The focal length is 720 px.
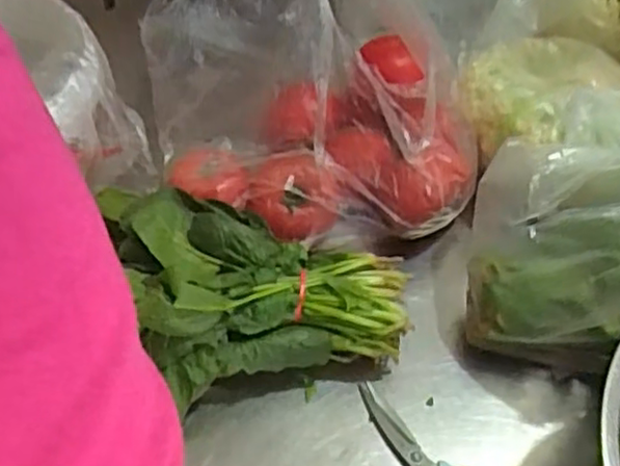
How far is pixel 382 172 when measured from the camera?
68.7 centimetres

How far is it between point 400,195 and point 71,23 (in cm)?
33.7

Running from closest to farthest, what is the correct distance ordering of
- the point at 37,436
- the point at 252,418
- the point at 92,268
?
the point at 37,436
the point at 92,268
the point at 252,418

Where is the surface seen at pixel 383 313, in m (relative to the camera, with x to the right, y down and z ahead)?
(0.060, 0.067, 0.597)

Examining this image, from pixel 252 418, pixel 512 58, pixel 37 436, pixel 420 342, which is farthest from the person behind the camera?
pixel 512 58

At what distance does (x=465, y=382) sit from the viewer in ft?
2.11

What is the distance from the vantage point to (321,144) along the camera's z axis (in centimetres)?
72.7

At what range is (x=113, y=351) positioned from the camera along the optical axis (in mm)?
223

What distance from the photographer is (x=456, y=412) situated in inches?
24.43

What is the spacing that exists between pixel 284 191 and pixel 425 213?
0.13 m

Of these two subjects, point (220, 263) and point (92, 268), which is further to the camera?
point (220, 263)

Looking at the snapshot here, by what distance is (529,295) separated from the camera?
0.60 metres

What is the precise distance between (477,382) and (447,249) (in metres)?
0.16

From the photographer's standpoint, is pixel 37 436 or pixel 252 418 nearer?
pixel 37 436

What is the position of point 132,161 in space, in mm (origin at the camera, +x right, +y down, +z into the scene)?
(-174, -68, 708)

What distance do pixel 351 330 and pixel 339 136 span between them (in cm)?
23.3

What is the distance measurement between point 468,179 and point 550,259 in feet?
0.46

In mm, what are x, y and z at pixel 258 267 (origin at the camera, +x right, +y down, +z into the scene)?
(-44, 30, 606)

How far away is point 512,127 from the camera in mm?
698

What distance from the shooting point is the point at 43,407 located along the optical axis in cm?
20.4

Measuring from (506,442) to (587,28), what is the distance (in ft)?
1.55

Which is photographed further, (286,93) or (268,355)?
(286,93)

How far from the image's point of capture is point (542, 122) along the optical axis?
68.4cm
